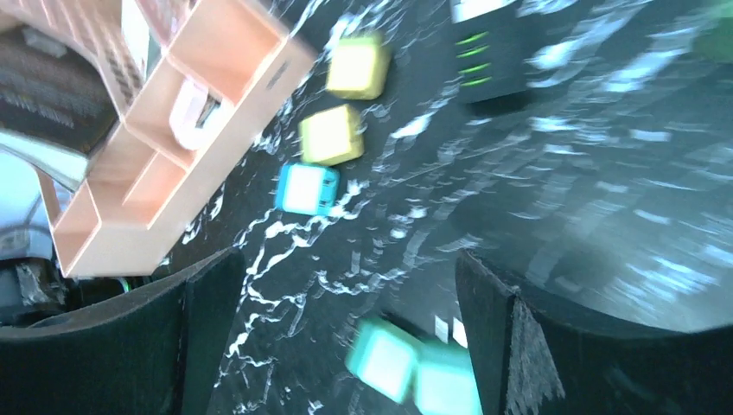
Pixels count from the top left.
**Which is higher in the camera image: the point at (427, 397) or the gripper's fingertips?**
the gripper's fingertips

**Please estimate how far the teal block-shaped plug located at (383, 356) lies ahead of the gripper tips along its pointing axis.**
8 mm

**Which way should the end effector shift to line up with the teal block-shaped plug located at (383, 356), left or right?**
right

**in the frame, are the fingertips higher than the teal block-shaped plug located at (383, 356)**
yes

